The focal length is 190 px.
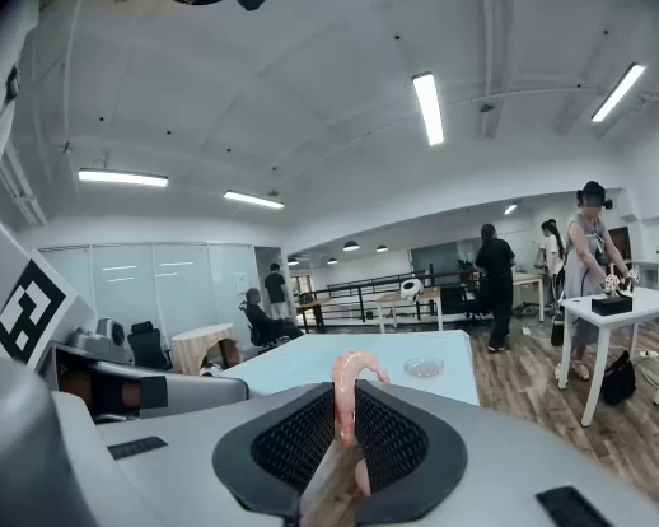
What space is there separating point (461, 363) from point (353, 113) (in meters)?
3.301

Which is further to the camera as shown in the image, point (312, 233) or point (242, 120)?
point (312, 233)

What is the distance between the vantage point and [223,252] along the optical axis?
11.833 feet

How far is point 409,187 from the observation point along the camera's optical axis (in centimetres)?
337.9

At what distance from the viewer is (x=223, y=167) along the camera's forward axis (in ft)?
10.141

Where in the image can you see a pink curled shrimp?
[350, 390]

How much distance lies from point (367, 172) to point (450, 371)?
155.89 inches

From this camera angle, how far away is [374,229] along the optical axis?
3.881m

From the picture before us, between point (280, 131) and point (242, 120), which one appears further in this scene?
point (280, 131)

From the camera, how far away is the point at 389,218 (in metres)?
3.590

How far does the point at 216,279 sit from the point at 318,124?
316.5 cm

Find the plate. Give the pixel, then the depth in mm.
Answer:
[423,367], 629 mm

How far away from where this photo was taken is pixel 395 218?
3534 mm

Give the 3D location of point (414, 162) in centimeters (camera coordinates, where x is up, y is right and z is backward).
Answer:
(197.0, 155.9, -328.9)

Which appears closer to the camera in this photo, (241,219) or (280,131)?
(280,131)

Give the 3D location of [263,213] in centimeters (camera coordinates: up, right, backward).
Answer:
(122.2, -158.2, -457.3)

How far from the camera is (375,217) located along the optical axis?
3742mm

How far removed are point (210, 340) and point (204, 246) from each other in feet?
6.185

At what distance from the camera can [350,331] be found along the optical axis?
3779 mm
